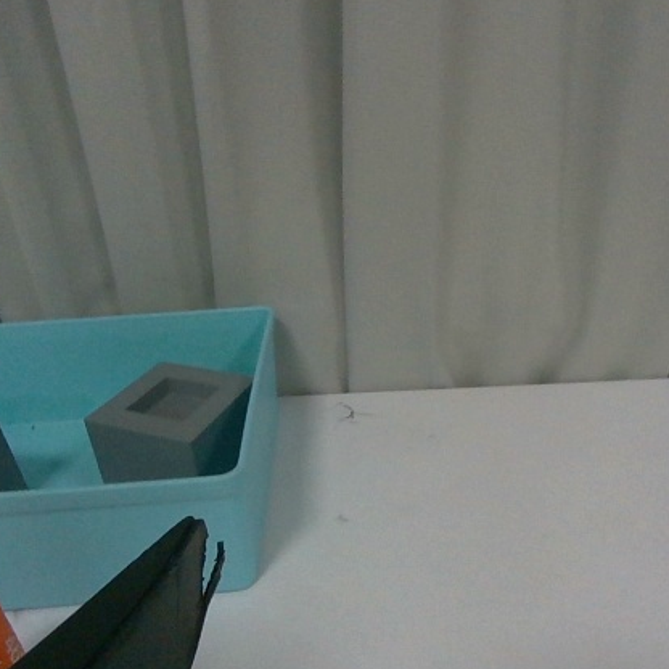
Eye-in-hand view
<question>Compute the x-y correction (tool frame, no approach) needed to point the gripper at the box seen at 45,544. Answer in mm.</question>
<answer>Jog 210mm to the left and 201mm down.</answer>
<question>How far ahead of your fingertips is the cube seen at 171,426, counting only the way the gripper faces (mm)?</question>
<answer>Still 285mm.</answer>
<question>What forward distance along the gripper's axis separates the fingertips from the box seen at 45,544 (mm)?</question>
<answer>Approx. 198mm.</answer>
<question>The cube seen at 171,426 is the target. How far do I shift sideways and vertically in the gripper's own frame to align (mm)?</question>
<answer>Move the gripper 157mm to the left and 177mm down.</answer>
